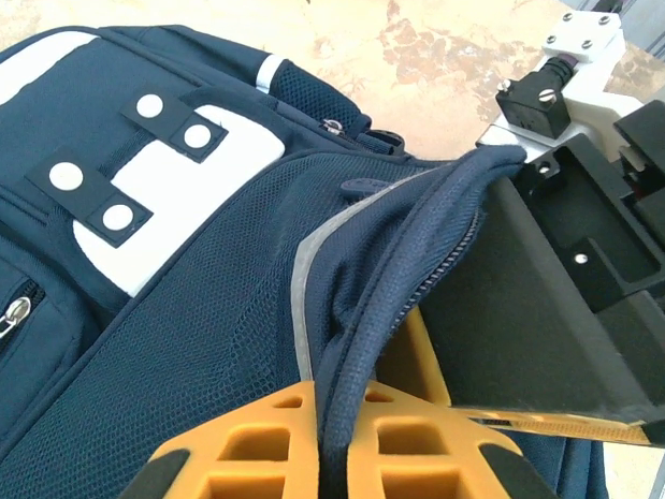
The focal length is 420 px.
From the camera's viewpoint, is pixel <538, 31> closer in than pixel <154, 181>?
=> no
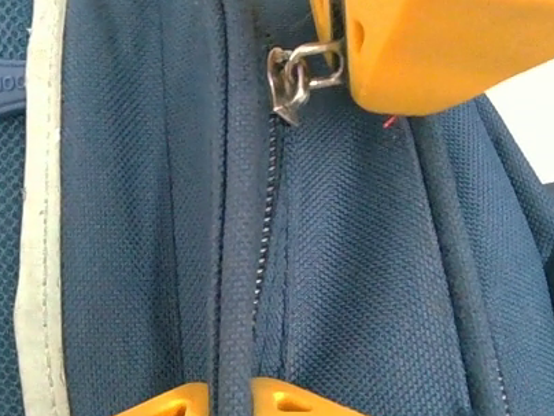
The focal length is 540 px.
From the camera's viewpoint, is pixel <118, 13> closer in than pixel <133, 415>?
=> no
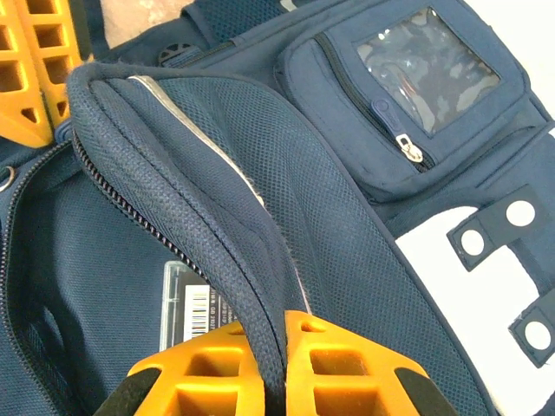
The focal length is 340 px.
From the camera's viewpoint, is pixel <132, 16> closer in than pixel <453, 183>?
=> no
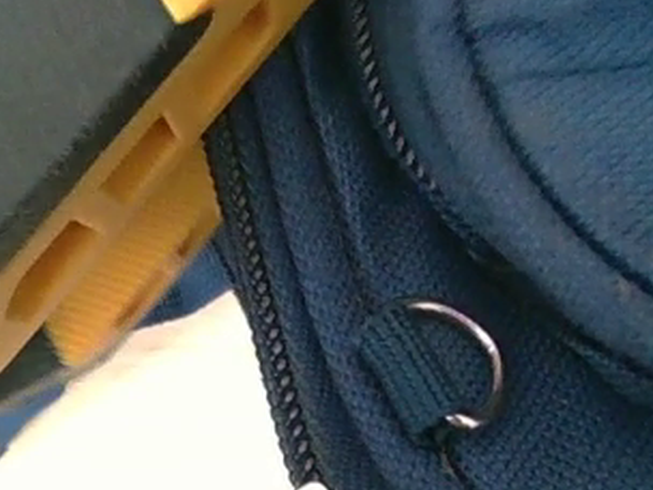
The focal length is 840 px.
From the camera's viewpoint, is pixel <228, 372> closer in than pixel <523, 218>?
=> no
